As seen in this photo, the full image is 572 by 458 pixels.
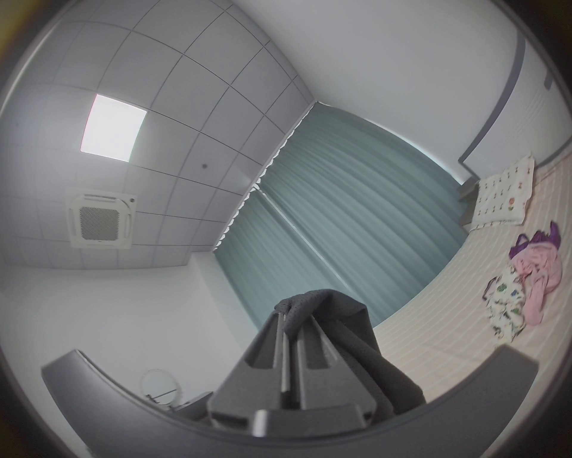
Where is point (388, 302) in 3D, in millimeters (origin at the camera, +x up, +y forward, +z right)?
(-783, 1379, 1109)

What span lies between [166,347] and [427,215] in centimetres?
356.2

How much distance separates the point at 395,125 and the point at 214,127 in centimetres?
200.2

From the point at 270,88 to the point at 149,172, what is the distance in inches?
68.18

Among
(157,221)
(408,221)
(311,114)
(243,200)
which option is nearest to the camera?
(408,221)

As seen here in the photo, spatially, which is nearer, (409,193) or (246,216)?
(409,193)

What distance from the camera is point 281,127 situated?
2.01m

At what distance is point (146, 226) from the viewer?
166.9 centimetres

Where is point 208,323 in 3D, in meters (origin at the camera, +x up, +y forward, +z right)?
(-1.515, 2.091, -1.239)

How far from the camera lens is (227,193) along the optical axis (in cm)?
228.1

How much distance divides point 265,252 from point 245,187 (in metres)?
1.09

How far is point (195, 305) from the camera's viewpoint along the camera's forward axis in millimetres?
2218

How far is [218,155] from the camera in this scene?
176.0 centimetres

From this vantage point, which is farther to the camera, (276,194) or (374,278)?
(276,194)

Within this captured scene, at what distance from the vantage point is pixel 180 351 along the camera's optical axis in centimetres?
151.5

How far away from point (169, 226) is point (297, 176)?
2.00 metres

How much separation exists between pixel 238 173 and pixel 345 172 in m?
1.48

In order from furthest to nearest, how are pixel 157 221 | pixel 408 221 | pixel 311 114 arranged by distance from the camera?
pixel 311 114, pixel 157 221, pixel 408 221

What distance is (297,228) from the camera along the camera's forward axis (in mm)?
2025

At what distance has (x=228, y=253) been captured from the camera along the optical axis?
2721 millimetres

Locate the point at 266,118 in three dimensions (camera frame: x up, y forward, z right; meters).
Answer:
(1.464, 1.769, -0.258)

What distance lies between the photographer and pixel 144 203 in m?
1.48
